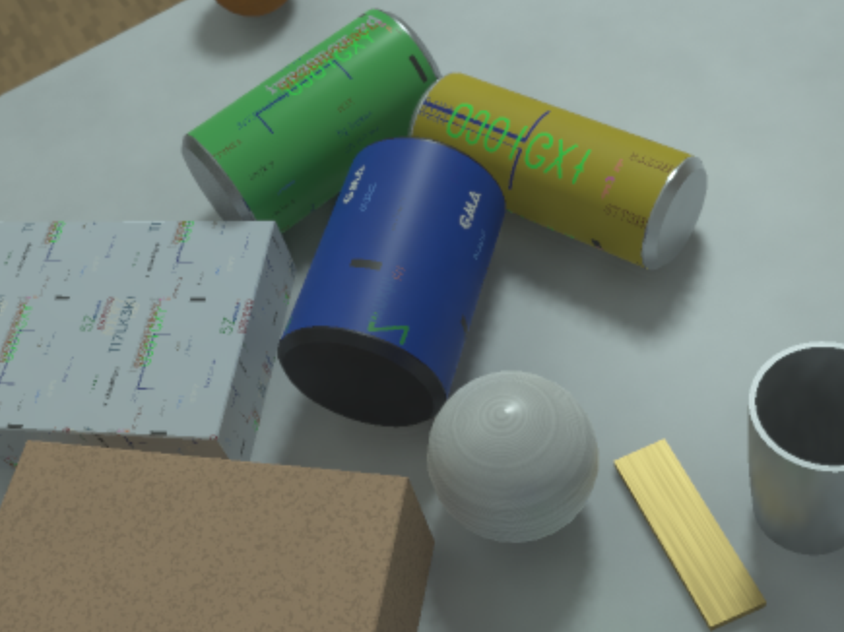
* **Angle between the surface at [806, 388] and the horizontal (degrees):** 87°
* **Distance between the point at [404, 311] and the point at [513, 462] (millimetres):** 79 mm
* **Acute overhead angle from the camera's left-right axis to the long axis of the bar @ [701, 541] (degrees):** 68°
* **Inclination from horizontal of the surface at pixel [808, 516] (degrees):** 86°
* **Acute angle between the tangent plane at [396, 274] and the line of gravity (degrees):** 68°
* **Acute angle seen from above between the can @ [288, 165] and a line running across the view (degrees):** 38°
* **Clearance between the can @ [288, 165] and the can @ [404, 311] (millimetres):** 16 mm
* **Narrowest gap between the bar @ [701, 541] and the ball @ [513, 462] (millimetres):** 15 mm
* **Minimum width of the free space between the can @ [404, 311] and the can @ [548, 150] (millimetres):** 5 mm
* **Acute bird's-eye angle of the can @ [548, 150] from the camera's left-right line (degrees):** 35°
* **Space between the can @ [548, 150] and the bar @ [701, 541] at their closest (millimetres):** 80 mm
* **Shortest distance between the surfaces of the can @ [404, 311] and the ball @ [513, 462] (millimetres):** 6 mm
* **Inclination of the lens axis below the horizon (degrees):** 54°
